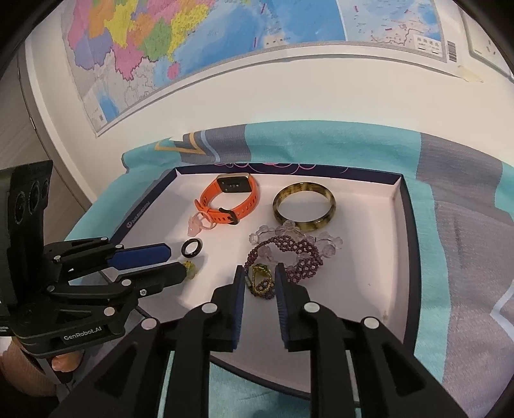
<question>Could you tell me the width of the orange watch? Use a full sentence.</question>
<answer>The orange watch is approximately 0.066 metres in width.</answer>
